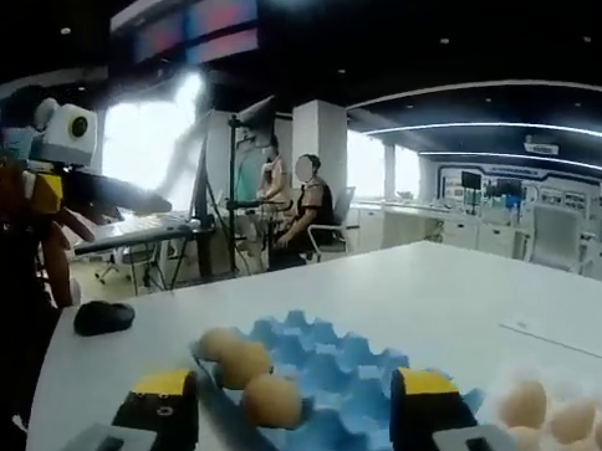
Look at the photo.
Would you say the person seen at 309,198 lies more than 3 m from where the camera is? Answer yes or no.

No.

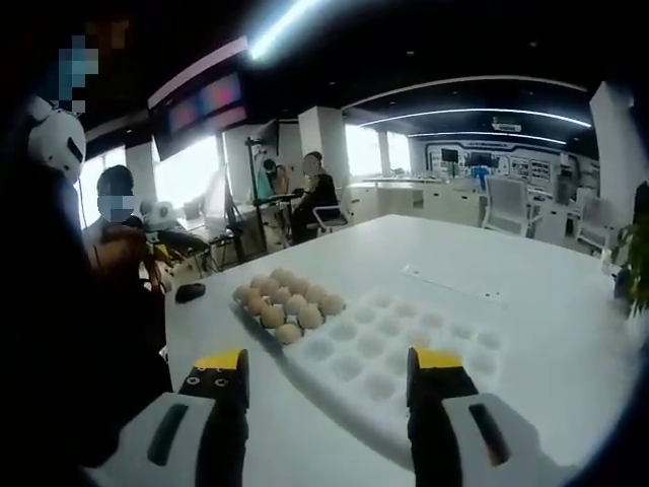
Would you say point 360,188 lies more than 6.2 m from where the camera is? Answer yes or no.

No.

